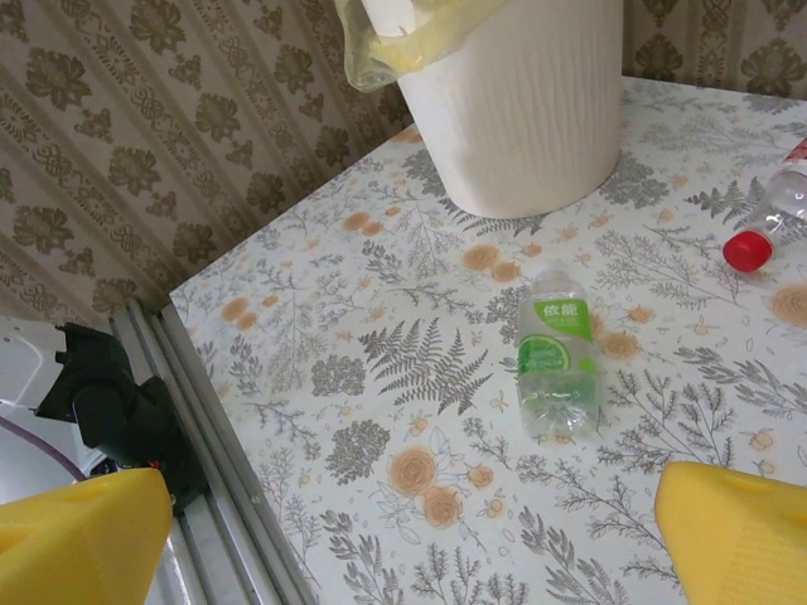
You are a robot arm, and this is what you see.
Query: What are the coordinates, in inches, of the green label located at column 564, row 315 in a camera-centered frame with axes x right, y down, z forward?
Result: (4.9, 0.4, 15.3)
